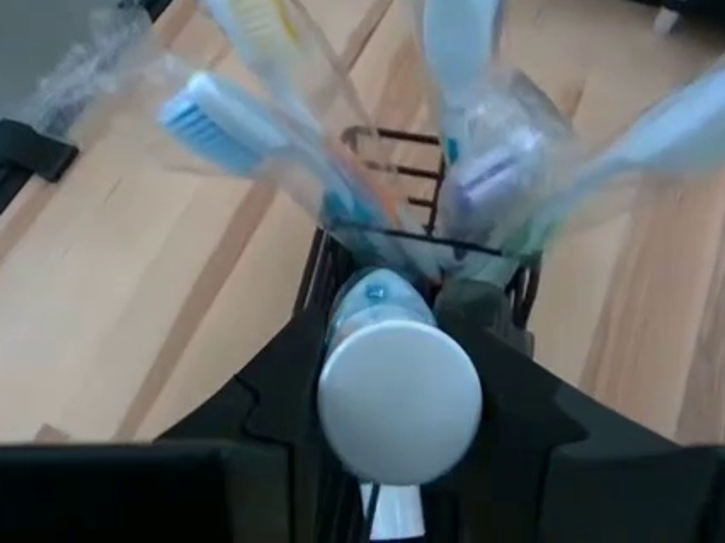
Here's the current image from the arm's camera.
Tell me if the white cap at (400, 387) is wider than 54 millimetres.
no
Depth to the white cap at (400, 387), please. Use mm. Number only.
74
